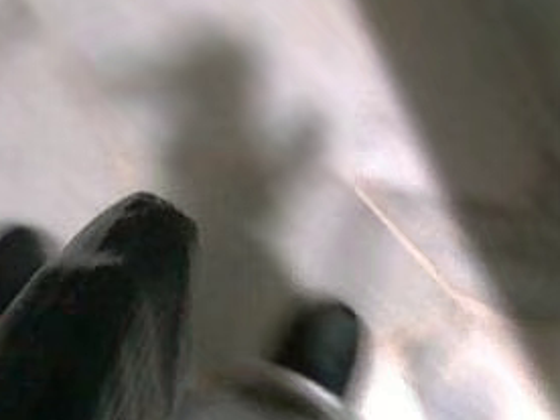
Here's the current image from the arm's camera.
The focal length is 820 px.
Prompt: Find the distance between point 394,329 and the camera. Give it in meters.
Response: The depth is 0.638 meters.

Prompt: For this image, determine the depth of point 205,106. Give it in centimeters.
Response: Close to 65.7 centimeters.

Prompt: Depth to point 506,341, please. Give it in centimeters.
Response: Depth: 62.9 centimeters.

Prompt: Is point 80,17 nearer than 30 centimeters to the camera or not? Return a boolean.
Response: false

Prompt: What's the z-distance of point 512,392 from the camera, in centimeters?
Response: 62.8 centimeters or so.

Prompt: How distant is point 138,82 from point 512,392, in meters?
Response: About 0.378 meters apart.

